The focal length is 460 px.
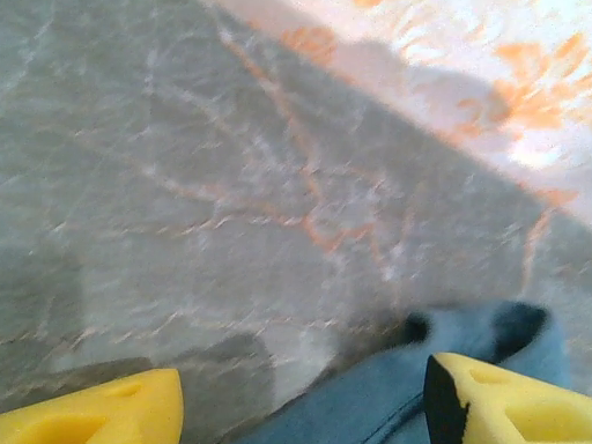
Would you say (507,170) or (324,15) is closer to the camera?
(324,15)

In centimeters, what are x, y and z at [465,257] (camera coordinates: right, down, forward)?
(6.0, 1.2, 16.0)

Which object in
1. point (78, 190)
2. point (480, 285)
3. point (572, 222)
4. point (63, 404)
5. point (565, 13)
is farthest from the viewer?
point (572, 222)

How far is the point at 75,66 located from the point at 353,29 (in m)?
0.079

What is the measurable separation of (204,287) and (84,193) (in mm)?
34

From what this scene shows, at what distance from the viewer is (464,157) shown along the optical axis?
0.168 m

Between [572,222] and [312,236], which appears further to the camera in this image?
[572,222]

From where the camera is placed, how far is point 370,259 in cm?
13.7

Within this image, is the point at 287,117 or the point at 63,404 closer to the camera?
the point at 63,404

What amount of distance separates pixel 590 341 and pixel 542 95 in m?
0.112

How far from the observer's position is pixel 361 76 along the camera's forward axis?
14.6 cm

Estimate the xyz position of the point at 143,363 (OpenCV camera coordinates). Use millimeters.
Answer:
(-33, 31, 99)

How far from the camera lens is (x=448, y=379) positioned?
0.080 metres

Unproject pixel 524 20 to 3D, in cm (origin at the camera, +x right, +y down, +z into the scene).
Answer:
(6.3, -5.5, 12.2)

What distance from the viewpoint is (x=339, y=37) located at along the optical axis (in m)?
0.138

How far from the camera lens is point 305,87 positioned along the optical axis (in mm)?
134

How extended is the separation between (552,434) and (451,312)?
0.235 ft

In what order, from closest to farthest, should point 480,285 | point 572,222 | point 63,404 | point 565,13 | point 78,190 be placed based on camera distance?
point 63,404, point 78,190, point 565,13, point 480,285, point 572,222

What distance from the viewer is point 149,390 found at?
0.080 metres

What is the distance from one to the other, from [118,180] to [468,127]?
0.126 meters

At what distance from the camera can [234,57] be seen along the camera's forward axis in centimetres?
12.3

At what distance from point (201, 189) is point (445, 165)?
9.2 centimetres

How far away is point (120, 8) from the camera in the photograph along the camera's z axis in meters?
0.108
